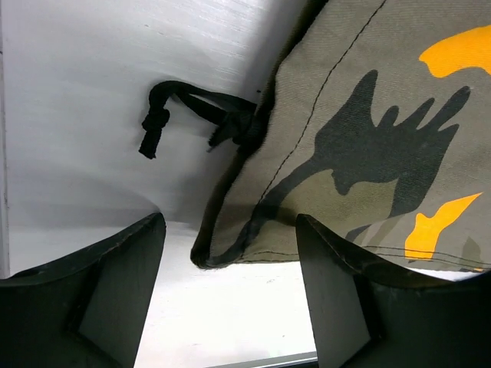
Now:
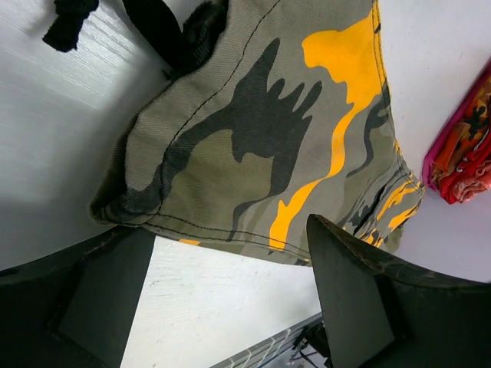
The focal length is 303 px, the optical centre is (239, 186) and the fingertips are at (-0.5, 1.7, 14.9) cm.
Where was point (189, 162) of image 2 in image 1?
[281, 210]
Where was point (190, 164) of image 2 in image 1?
[282, 211]
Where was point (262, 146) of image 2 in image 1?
[378, 171]
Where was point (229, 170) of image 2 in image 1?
[333, 204]
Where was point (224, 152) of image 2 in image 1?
[324, 190]
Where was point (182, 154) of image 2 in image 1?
[272, 205]
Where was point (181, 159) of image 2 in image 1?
[271, 211]
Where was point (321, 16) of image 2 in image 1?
[436, 29]
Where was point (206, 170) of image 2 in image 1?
[303, 210]
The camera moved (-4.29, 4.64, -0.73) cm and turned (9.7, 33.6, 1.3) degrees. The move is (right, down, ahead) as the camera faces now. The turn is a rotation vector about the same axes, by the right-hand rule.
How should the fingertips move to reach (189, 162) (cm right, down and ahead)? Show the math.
In image 1: (281, 210)
Lens distortion: small
Corrected for the turn = (281, 210) rotated by (-9.7, -33.6, -1.3) degrees = (92, 271)
Parallax in y = 271 - 162 = 109 px
Pixels from centre = 271 - 186 = 85 px
Depth = (focal length * move down - pixels from centre * move ahead) / parallax = (303 * 4.64 - 85 * (-0.73)) / 109 = (1405.92 - (-62.05)) / 109 = 1467.97 / 109 = 13.5 cm
Right of the camera = (x - centre x) * depth / focal length = (189 - 239) * 13.5 / 303 = -2.2 cm
Down from the camera = (y - centre y) * depth / focal length = (162 - 186) * 13.5 / 303 = -1.1 cm
Offset = (right, down, depth) - fingertips = (-2.2, -1.1, 13.5) - (-0.5, 1.7, 14.9) = (-1.7, -2.8, -1.4) cm
Between the fingers? no
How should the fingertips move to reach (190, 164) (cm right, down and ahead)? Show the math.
In image 1: (282, 211)
Lens distortion: small
Corrected for the turn = (282, 211) rotated by (-9.7, -33.6, -1.3) degrees = (94, 272)
Parallax in y = 272 - 164 = 108 px
Pixels from centre = 272 - 186 = 86 px
Depth = (focal length * move down - pixels from centre * move ahead) / parallax = (303 * 4.64 - 86 * (-0.73)) / 108 = (1405.92 - (-62.78)) / 108 = 1468.7 / 108 = 13.6 cm
Right of the camera = (x - centre x) * depth / focal length = (190 - 239) * 13.6 / 303 = -2.2 cm
Down from the camera = (y - centre y) * depth / focal length = (164 - 186) * 13.6 / 303 = -1.0 cm
Offset = (right, down, depth) - fingertips = (-2.2, -1.0, 13.6) - (-0.5, 1.7, 14.9) = (-1.7, -2.7, -1.3) cm
Between the fingers? no
